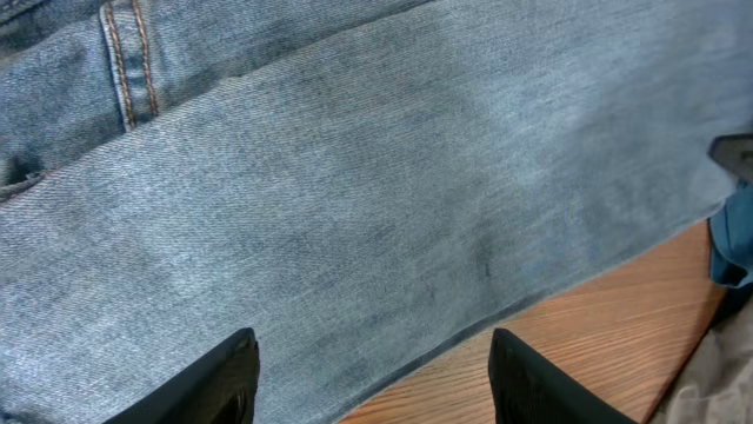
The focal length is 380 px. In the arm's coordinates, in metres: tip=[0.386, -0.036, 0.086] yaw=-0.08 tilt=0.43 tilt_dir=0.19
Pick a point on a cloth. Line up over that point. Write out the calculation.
Cloth: at (398, 160)
Going straight down, the gripper lands at: (289, 216)
Offset right in the image ≈ 0.058 m
Offset up in the image ≈ 0.022 m
Image right, in the arm's axes = (cos(yaw), sin(yaw)) = (cos(-0.08), sin(-0.08)) = (0.997, -0.080)
Image up, in the arm's axes = (-sin(yaw), cos(yaw)) = (0.080, 0.997)
Move = offset right · image right + offset up · image up = 0.058 · (0.997, -0.080) + 0.022 · (0.080, 0.997) = (0.060, 0.017) m
Target = tip + move = (0.386, -0.036) + (0.060, 0.017) = (0.446, -0.019) m
Length of the move = √(0.060² + 0.017²) = 0.062 m
Lined up to begin with (within 0.02 m)? 0.062 ≥ 0.02, so no
